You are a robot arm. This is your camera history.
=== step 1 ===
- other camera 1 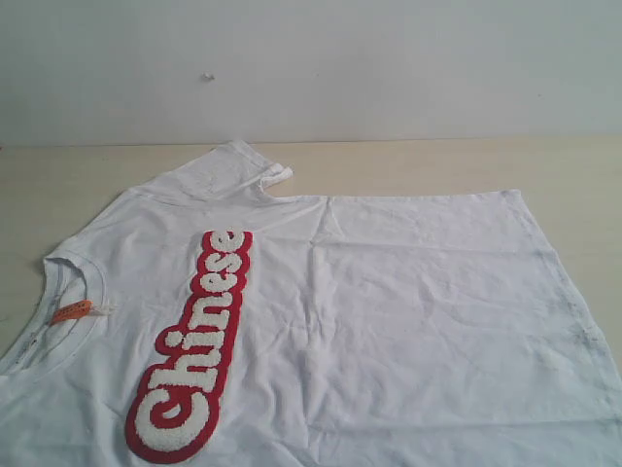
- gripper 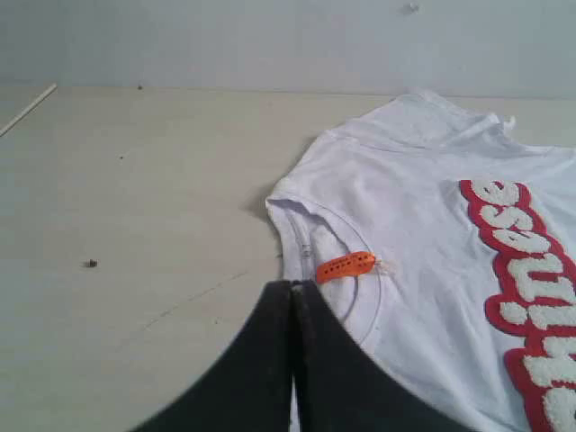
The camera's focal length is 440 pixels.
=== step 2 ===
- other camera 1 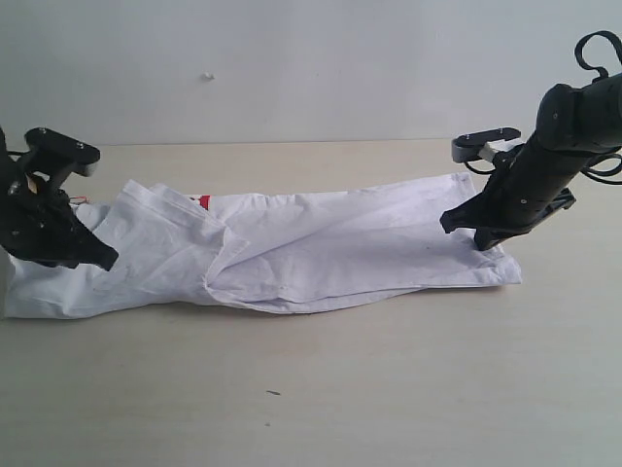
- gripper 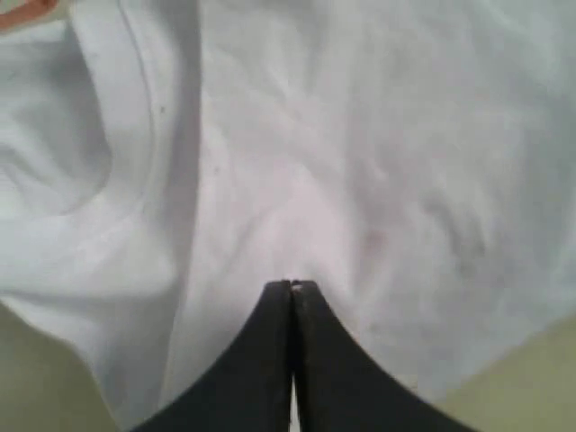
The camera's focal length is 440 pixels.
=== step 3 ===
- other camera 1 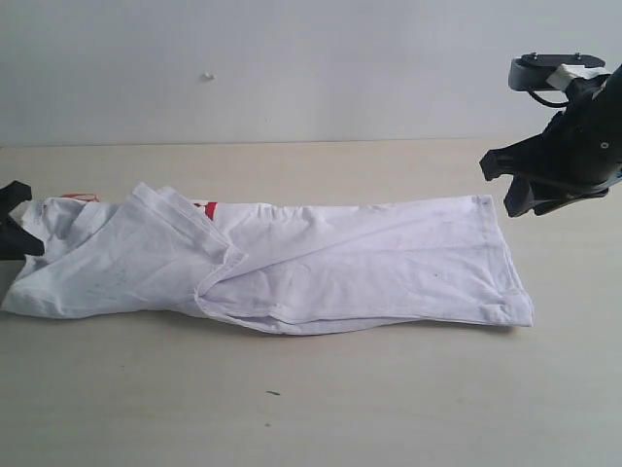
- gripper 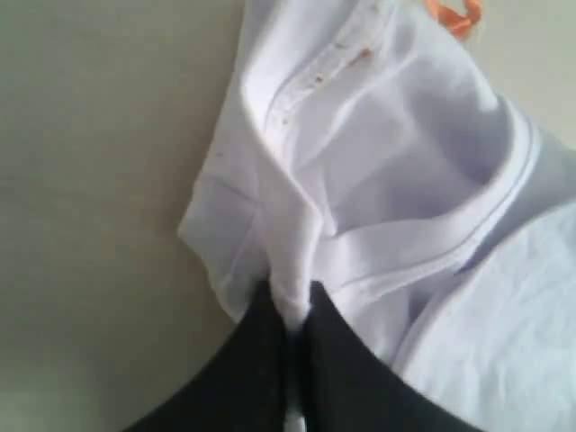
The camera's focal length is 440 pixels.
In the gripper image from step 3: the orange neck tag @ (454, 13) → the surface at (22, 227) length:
0.18 metres
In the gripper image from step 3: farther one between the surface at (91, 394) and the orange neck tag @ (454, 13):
the orange neck tag @ (454, 13)
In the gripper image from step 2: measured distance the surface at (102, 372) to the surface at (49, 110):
0.12 metres
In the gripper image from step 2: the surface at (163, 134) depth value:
0.18 metres
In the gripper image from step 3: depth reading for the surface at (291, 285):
0.11 metres
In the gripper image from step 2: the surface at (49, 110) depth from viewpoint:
0.20 metres
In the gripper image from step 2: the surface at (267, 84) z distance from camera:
0.18 metres
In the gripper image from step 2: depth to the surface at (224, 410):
0.06 metres
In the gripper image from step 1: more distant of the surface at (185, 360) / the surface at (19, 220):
the surface at (19, 220)
